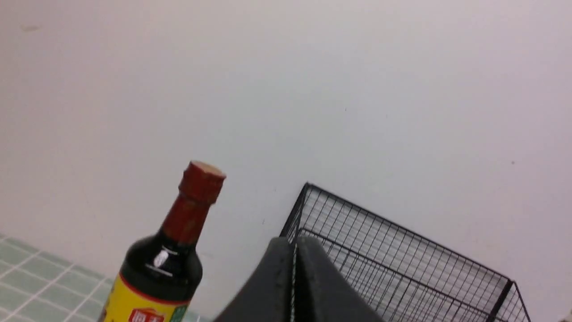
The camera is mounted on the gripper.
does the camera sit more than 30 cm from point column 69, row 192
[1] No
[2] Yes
2
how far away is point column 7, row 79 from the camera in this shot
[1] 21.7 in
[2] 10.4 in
1
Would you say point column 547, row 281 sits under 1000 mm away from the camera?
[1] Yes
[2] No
1
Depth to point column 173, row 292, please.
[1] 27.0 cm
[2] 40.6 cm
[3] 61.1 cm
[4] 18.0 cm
1
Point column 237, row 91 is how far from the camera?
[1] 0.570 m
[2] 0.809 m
1
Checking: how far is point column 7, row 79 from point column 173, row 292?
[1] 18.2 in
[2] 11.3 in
1
